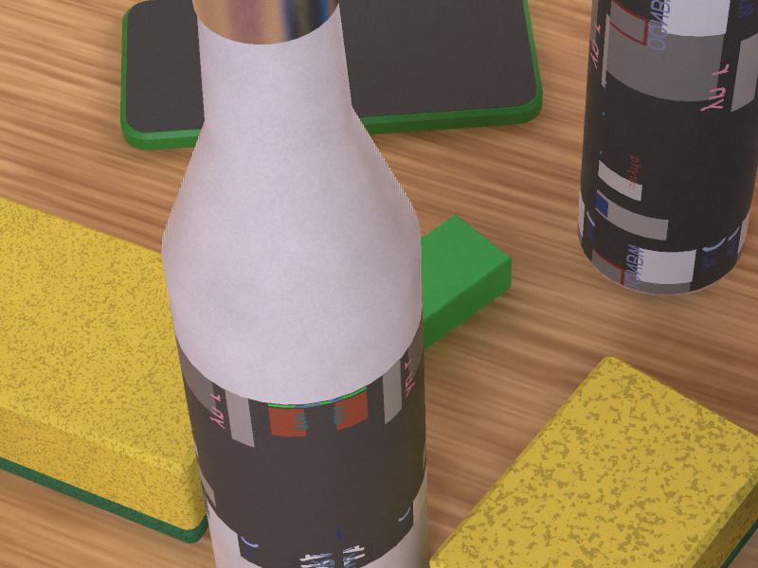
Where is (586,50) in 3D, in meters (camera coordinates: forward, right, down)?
(0.700, 0.072, -0.081)

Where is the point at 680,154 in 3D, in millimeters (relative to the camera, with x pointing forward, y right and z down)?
(575, 86, -37)

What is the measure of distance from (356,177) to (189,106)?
0.252 metres

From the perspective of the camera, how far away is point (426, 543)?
1.823 feet

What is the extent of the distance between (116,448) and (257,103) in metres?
0.172

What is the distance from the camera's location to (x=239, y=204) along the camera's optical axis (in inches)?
16.93

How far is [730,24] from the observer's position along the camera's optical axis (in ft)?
1.763

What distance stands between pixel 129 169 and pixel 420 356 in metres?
0.214

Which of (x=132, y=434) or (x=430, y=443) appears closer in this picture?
(x=132, y=434)

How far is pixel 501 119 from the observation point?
67.4cm

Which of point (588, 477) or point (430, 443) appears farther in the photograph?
point (430, 443)

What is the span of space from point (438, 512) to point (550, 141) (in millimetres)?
152

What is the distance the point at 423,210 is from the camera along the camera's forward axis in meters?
0.655

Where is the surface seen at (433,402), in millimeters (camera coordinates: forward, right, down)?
(605, 16, 36)

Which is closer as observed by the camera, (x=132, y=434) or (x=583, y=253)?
(x=132, y=434)

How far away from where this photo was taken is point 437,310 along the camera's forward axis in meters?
0.609

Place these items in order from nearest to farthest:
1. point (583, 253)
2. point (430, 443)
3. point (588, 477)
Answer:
point (588, 477), point (430, 443), point (583, 253)

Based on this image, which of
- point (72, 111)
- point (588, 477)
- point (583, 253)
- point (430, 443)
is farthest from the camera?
point (72, 111)

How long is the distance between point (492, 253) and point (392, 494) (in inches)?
5.31

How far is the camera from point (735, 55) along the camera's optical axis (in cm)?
54.8

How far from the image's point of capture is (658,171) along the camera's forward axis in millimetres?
581

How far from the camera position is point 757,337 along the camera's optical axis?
61.7cm

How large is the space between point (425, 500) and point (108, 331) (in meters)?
0.107
